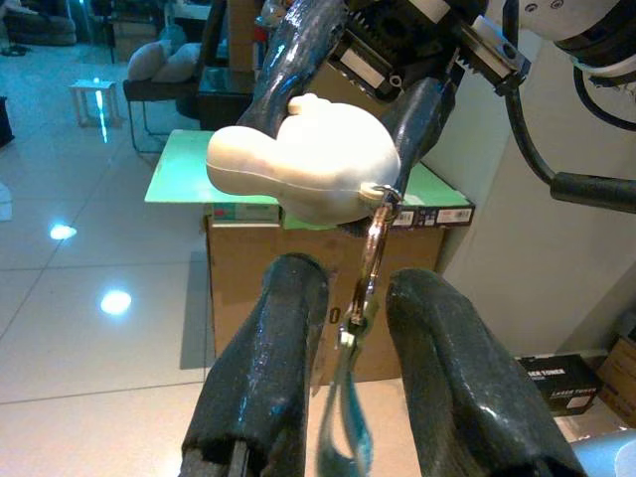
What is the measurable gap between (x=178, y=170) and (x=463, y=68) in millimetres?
771

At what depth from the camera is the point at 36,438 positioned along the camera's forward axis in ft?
2.83

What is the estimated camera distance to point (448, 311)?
0.241 feet

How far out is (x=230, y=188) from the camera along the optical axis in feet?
0.35

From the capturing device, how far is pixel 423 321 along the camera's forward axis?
74 millimetres

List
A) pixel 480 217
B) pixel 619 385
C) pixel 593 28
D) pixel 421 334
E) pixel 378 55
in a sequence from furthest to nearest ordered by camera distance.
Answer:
pixel 619 385 > pixel 480 217 > pixel 593 28 > pixel 378 55 > pixel 421 334

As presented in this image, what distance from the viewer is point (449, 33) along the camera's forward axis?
0.14 meters

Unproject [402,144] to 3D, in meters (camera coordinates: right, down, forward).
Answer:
(0.024, -0.028, 0.122)

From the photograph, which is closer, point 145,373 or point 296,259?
point 296,259

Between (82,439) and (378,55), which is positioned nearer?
(378,55)

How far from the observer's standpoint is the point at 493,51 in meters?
0.14

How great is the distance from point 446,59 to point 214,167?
0.10m

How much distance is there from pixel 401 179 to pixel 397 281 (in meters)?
0.04

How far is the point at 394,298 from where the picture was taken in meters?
0.09

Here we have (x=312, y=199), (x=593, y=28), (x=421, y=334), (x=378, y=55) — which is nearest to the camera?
(x=421, y=334)

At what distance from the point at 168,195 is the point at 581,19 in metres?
0.68

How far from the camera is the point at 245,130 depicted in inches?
3.98

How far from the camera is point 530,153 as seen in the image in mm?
228

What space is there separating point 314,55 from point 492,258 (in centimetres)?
82.4

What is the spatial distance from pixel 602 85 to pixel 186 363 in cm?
101.7

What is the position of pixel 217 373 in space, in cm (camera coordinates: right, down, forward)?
(-1.7, 2.1, 6.3)

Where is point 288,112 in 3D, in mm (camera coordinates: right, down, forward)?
(-10, -37, 118)

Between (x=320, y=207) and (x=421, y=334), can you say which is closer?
(x=421, y=334)
